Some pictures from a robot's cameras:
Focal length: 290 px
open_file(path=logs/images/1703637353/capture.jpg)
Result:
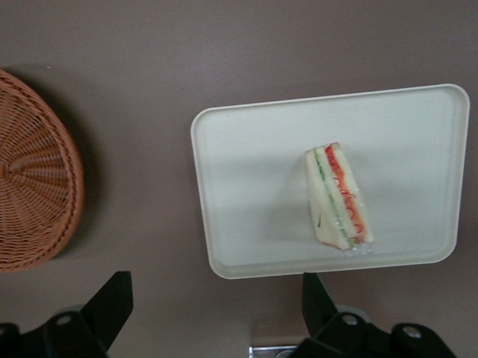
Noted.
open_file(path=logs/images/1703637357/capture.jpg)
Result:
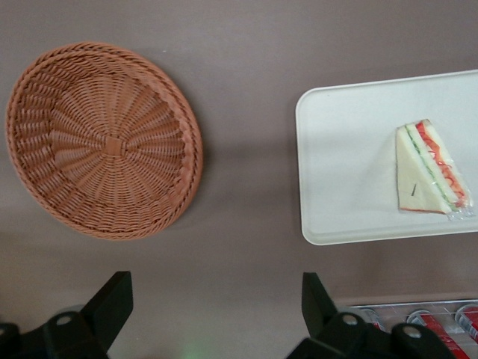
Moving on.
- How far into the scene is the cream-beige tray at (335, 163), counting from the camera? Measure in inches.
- From the viewpoint of this photo, the cream-beige tray at (335, 163) is 18.7 inches away.
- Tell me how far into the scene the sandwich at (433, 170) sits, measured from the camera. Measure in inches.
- Seen from the camera, the sandwich at (433, 170) lies at a depth of 16.0 inches.
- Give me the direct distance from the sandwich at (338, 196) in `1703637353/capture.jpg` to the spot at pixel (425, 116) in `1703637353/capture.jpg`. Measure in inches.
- The sandwich at (338, 196) in `1703637353/capture.jpg` and the spot at pixel (425, 116) in `1703637353/capture.jpg` are 6.8 inches apart.
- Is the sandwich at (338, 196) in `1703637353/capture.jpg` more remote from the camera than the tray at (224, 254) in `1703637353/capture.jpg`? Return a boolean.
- false
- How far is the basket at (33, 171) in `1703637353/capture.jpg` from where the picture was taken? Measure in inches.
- Looking through the camera, the basket at (33, 171) in `1703637353/capture.jpg` is about 16.5 inches away.
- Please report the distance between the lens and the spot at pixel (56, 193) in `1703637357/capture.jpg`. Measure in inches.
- The distance between the lens and the spot at pixel (56, 193) in `1703637357/capture.jpg` is 18.4 inches.
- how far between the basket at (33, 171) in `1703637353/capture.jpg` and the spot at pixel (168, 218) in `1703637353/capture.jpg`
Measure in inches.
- In the real scene, the basket at (33, 171) in `1703637353/capture.jpg` and the spot at pixel (168, 218) in `1703637353/capture.jpg` are separated by 8.0 inches, point to point.
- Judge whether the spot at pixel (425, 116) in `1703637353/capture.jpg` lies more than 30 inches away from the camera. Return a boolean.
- false
